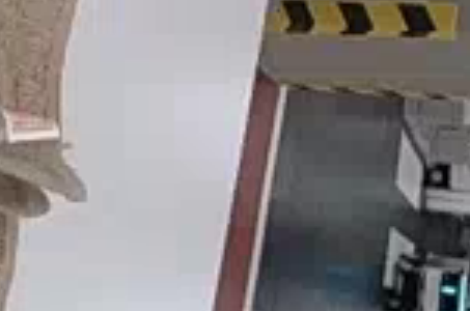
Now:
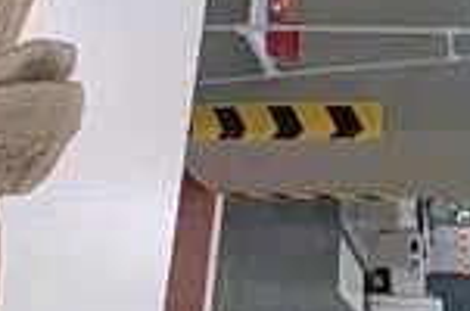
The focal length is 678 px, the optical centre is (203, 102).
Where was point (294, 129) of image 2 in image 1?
[363, 26]
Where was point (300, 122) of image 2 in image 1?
[370, 20]
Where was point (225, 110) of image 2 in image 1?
[295, 3]
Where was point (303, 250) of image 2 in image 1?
[363, 143]
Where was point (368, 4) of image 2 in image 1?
out of view
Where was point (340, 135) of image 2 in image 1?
[411, 34]
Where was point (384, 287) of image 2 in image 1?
[442, 182]
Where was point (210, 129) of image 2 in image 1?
[278, 22]
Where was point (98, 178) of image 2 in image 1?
[174, 93]
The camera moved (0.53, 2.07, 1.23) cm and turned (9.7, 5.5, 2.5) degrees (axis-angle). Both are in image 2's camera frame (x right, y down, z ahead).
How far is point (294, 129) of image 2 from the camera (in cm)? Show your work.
In image 1: (363, 26)
Lens distortion: small
Without the rotation = (363, 26) rotated by (-9.7, -5.5, -2.5) degrees = (294, 136)
Disparity in y = 136 - 129 = 7 px, too small to triangulate
Estimated depth ≈ 217.8 cm
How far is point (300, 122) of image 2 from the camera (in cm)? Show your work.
In image 1: (370, 20)
Lens distortion: small
Without the rotation = (370, 20) rotated by (-9.7, -5.5, -2.5) degrees = (300, 130)
Disparity in y = 130 - 122 = 8 px, too small to triangulate
Estimated depth ≈ 216.9 cm
